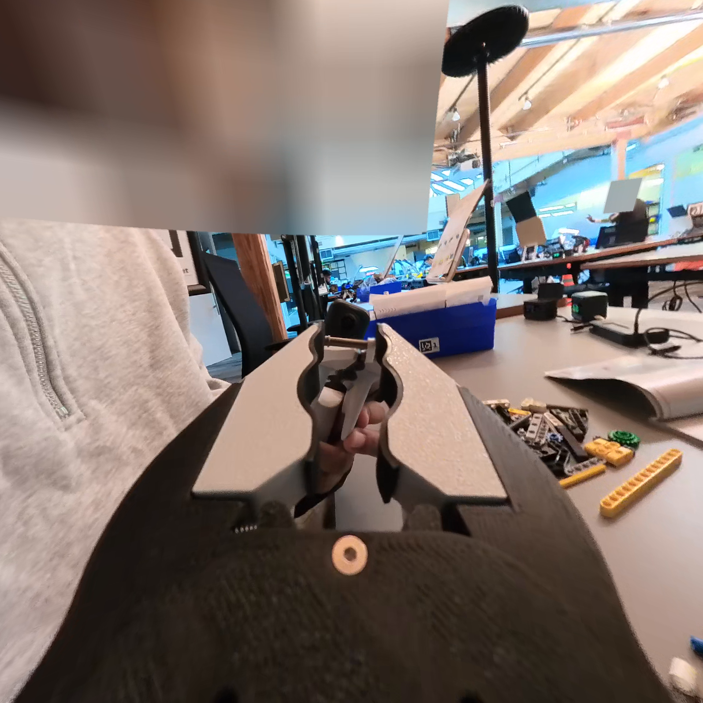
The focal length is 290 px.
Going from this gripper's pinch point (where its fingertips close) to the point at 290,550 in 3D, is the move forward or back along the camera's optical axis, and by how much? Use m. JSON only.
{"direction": "back", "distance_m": 0.102}

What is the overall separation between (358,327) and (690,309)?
3774 millimetres

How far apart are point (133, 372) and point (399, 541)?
0.754 feet

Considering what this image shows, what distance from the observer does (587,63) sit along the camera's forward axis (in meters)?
4.114

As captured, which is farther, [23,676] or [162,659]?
[23,676]

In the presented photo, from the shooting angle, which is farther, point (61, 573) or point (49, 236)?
point (49, 236)

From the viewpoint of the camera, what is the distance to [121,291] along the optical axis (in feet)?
0.722

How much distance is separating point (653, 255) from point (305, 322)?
6.959 ft

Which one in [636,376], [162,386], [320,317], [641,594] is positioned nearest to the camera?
[641,594]

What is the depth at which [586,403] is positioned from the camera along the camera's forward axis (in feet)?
1.116

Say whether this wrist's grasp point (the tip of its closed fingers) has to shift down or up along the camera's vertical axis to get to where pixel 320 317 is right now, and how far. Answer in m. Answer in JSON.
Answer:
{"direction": "up", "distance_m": 0.198}

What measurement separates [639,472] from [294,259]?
0.893 m

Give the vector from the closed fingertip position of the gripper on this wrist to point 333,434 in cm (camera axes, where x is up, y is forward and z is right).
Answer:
(-7.7, 7.3, -1.4)

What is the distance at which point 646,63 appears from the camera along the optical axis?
4.296 metres

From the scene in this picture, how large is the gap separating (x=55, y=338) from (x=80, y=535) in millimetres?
106

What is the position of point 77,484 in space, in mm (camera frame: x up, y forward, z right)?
(-70, 154, -143)

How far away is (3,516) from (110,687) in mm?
146

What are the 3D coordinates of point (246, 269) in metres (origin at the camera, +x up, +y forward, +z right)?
(0.523, 1.877, -0.670)

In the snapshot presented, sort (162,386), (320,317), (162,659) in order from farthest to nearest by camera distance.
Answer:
(320,317)
(162,386)
(162,659)

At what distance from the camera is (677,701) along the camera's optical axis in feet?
0.381

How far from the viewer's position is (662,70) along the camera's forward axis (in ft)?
13.683

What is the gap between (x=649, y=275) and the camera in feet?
5.863

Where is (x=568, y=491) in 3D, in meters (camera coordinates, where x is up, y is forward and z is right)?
(-0.107, 0.224, 0.165)

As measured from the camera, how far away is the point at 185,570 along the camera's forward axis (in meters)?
0.048

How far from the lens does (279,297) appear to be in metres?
2.180

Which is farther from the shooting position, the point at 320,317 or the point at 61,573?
the point at 320,317

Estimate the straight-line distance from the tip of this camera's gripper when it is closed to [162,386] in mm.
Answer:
172
